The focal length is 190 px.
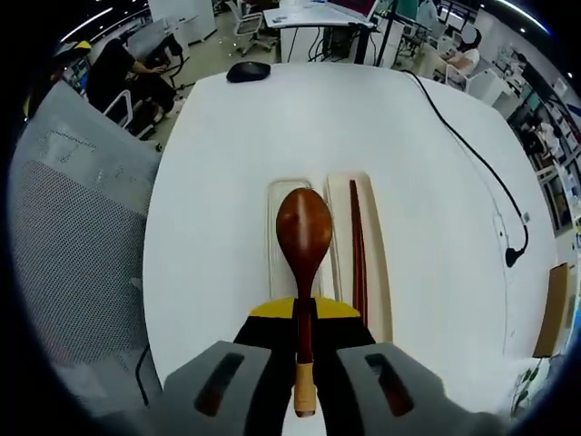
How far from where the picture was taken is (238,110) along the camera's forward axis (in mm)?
291

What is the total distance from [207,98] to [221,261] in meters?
0.33

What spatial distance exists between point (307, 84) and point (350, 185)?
250 mm

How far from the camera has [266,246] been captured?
20.3cm

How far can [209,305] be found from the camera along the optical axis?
0.579 feet

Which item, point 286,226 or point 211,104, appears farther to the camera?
point 211,104

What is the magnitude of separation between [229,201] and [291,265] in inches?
5.35

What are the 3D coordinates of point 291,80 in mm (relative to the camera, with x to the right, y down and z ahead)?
(-18, -274, 330)

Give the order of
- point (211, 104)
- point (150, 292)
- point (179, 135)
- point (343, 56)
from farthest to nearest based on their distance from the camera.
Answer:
point (343, 56), point (211, 104), point (179, 135), point (150, 292)

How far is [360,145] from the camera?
0.26 meters

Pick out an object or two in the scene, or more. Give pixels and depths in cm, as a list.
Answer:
- white counter (272, 118): 27.9 cm
- cutlery case (379, 272): 18.0 cm
- wooden spoon (303, 238): 12.6 cm

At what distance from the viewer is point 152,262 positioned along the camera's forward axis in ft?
0.63

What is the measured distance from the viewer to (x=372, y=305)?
0.17m

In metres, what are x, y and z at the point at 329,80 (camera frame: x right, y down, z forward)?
(0.061, -0.279, 0.332)

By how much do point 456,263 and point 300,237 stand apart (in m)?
0.23

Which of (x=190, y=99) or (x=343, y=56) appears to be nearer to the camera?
(x=190, y=99)

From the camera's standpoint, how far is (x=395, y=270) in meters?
0.19

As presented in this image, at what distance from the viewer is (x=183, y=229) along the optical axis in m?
0.21
